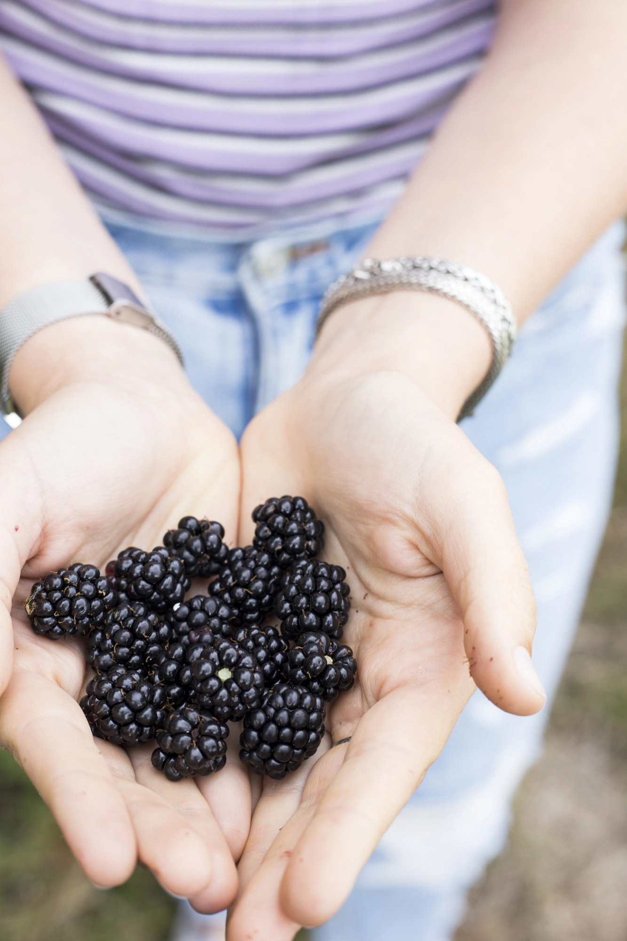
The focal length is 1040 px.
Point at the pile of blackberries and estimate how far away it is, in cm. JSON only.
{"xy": [209, 641], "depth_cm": 32.2}
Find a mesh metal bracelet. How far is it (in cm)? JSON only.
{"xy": [441, 285], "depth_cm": 35.4}
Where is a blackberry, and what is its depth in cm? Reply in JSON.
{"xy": [282, 730], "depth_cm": 29.8}
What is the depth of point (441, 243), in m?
0.363
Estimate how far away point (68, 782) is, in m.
0.259
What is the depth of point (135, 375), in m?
0.357
